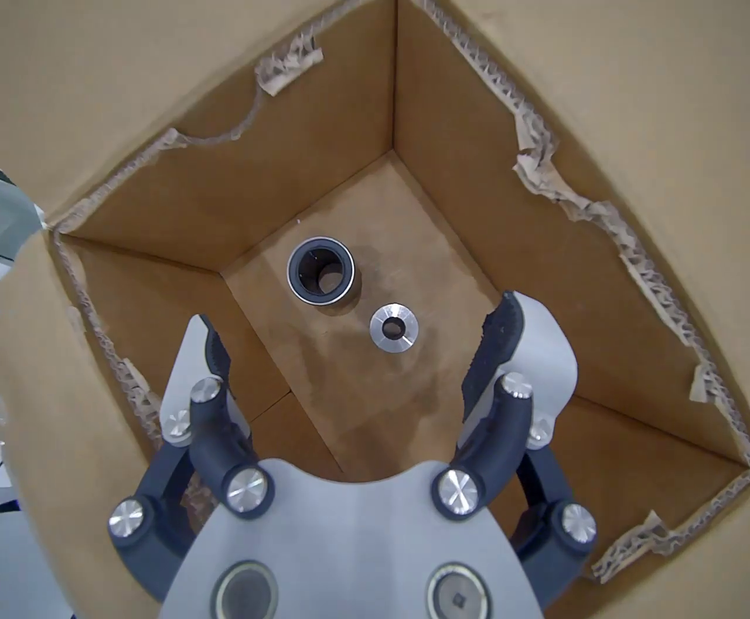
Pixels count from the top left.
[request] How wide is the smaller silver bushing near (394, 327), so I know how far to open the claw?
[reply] 3.7cm, roughly.
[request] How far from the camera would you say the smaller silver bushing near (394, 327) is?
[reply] It's about 22.5cm away.
